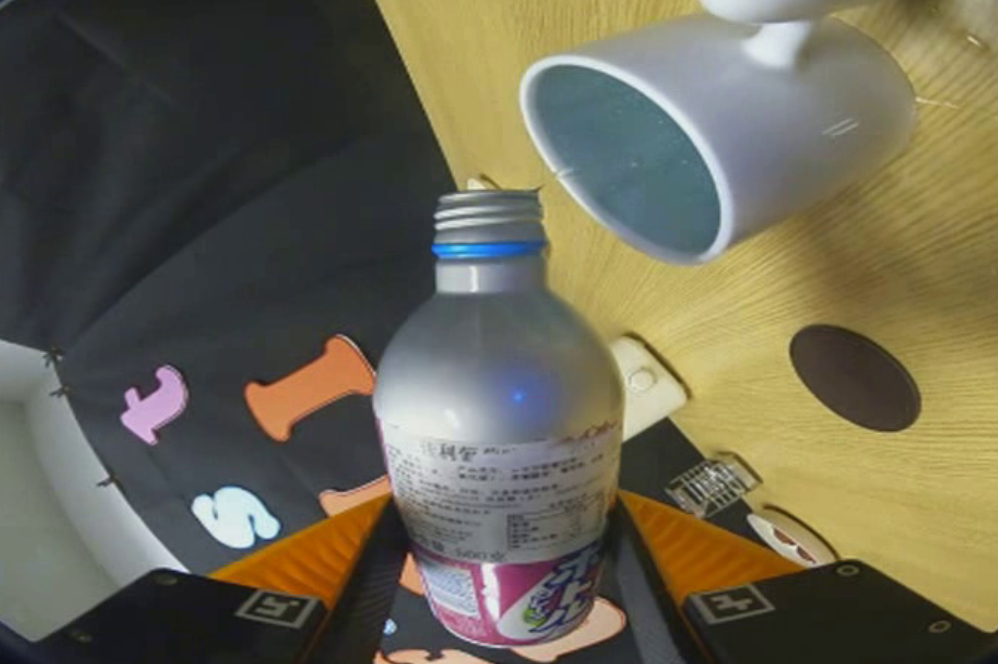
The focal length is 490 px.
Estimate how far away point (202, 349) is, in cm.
75.2
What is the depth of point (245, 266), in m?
0.70
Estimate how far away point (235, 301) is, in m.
0.73
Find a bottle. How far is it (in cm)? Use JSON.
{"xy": [496, 384], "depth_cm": 9.8}
